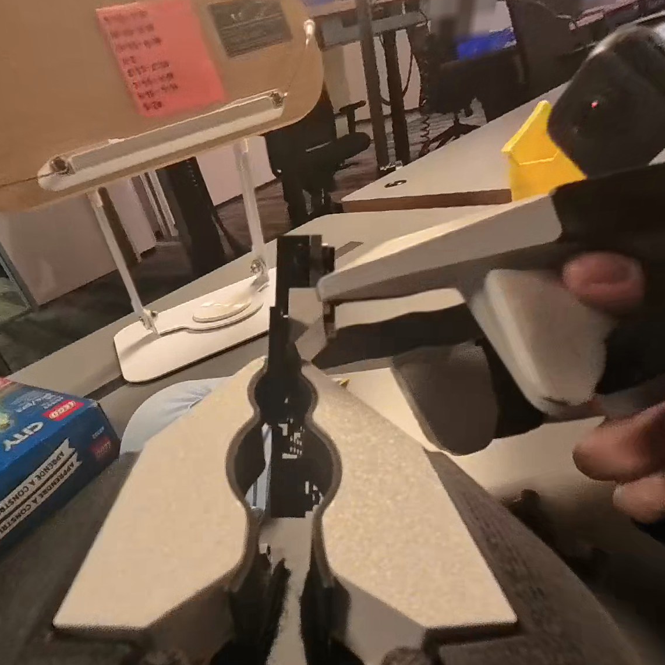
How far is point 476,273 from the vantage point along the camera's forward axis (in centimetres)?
13.5

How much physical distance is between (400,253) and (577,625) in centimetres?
9.4

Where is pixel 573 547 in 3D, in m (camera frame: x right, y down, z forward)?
(0.088, 0.081, 0.171)

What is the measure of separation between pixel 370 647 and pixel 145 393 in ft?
1.12

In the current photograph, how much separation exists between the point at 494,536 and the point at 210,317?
409 mm

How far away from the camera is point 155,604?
59mm

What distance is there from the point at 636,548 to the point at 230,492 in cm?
16.8

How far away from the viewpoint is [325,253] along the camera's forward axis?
14.0 centimetres

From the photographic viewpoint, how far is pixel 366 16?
0.86 m

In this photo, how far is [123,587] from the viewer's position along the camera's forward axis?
61mm

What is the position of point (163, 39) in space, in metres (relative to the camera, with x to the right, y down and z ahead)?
(-0.139, -0.228, 0.409)

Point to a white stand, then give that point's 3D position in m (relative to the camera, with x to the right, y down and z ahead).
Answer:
[190,329], at (-0.143, 0.000, 0.460)

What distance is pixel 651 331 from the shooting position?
0.14 m

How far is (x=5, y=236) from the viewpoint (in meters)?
3.38

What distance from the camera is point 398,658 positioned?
0.180 ft
